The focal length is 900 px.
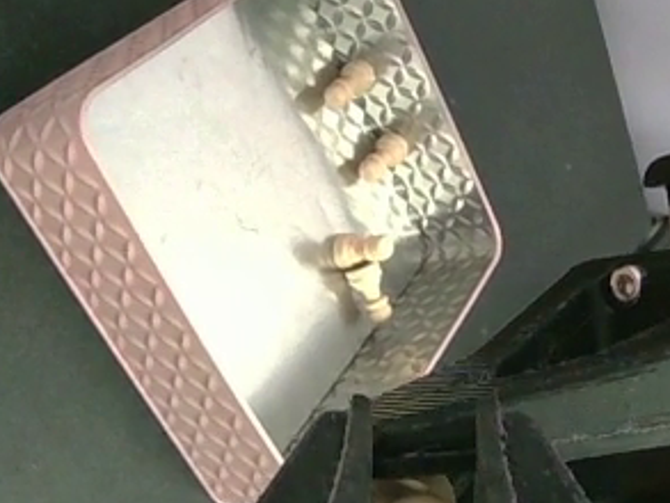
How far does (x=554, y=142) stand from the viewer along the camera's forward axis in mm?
582

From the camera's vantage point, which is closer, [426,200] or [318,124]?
[318,124]

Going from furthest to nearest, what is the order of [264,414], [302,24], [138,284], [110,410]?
[302,24], [264,414], [110,410], [138,284]

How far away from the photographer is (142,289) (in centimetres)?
28.8

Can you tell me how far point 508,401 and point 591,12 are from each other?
603mm

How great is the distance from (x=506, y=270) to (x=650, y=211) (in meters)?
0.238

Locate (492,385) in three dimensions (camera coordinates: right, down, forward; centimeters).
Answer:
(1.9, 1.6, 10.9)

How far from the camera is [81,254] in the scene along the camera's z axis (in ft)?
0.971

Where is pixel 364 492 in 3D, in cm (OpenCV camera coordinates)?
(0.3, 2.0, 8.0)

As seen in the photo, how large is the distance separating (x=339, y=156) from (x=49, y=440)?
0.177 m

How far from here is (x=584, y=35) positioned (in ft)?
2.078

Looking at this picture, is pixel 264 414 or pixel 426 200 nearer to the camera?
pixel 264 414

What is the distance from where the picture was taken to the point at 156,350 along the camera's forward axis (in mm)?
307

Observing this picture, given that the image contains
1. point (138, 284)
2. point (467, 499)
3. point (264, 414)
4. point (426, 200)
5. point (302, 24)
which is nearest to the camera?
point (467, 499)

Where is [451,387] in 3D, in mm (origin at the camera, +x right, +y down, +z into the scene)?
(14, 16, 112)

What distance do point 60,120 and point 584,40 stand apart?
1.528ft

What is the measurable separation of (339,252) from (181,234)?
8.3cm

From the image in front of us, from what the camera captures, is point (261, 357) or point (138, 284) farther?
point (261, 357)

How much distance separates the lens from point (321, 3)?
0.401m

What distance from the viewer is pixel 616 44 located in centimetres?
70.3

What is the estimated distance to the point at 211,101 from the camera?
1.177 ft

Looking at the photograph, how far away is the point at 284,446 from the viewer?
1.229 ft

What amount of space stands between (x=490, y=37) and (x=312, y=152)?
0.186 m
